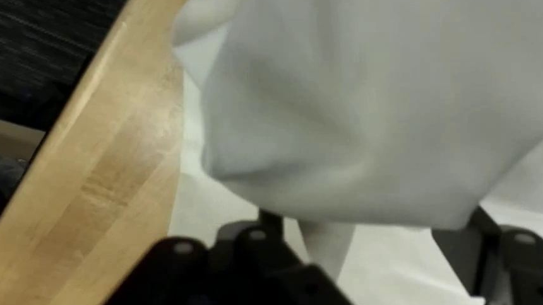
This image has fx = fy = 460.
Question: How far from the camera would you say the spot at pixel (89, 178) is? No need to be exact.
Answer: 249 mm.

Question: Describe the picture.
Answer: Black gripper fingers are at the bottom of the view, with white or light grey fabric bunched up above them and a light wooden surface on the left.

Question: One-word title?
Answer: Cloth

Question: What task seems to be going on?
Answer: A gripper seems to be lifting or folding a pale cloth on a wooden surface.

